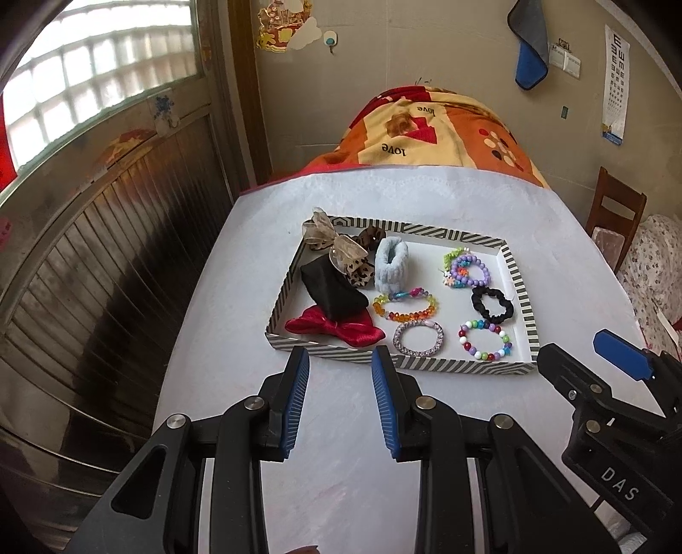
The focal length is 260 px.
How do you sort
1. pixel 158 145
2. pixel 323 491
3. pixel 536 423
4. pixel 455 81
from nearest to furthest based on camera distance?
pixel 323 491, pixel 536 423, pixel 158 145, pixel 455 81

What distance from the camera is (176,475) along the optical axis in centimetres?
4.3

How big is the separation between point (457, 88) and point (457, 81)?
22 mm

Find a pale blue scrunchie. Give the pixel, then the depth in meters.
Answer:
[391, 262], 0.348 meters

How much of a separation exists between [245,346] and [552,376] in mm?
309

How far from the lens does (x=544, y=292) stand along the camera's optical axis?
346 mm

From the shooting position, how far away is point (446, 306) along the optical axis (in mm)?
335

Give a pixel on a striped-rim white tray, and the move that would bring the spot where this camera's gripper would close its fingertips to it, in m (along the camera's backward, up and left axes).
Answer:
(522,294), offset (-0.177, 0.022, -0.258)

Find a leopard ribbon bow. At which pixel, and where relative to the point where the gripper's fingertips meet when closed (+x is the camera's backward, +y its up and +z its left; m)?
(341, 252), offset (-0.210, 0.079, -0.001)

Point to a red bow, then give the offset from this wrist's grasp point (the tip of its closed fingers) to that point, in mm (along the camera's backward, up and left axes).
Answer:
[337,329], offset (-156, -13, 4)

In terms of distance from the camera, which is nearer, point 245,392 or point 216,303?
point 245,392

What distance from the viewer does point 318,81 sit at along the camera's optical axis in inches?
23.00

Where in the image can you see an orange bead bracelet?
[405, 306]

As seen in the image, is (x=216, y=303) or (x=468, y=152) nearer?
(x=216, y=303)

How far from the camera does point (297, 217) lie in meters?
0.45

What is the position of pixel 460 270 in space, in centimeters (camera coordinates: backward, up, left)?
(-36.8, 2.3, -18.1)

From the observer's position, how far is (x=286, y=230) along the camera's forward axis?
44.3 cm

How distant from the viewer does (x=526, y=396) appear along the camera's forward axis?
0.24 metres

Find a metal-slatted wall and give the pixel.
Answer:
(98, 256)

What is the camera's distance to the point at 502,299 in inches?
12.91

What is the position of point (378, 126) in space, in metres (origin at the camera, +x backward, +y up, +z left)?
(-0.559, 0.395, -0.092)

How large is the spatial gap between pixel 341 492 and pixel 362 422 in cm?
8.0

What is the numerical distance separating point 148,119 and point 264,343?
0.42 meters
